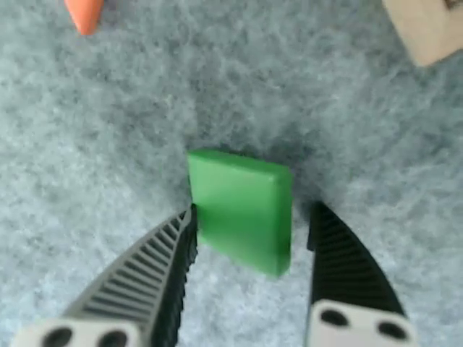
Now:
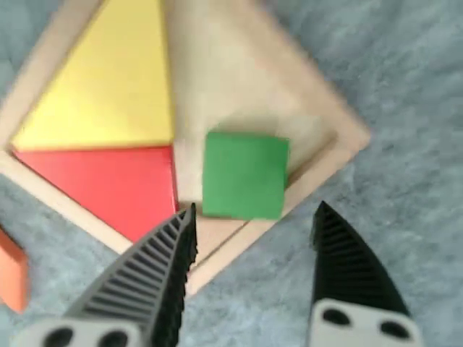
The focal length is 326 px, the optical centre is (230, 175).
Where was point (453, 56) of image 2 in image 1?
out of view
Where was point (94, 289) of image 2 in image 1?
on the gripper
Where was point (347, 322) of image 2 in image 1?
on the gripper
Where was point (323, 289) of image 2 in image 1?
on the gripper
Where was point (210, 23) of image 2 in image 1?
out of view
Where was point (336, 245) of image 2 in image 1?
on the gripper
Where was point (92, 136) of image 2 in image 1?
out of view
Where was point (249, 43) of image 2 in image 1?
out of view
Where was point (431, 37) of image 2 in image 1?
out of view
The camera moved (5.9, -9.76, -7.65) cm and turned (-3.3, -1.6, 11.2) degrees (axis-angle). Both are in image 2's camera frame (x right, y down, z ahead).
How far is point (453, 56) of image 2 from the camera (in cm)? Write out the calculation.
Same point in image 1: out of view, so can't triangulate
Depth by eye ≈ 12.5 cm
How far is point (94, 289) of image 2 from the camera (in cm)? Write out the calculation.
Same point in image 1: it moves with the camera, so can't triangulate
Depth by eye ≈ 8.7 cm
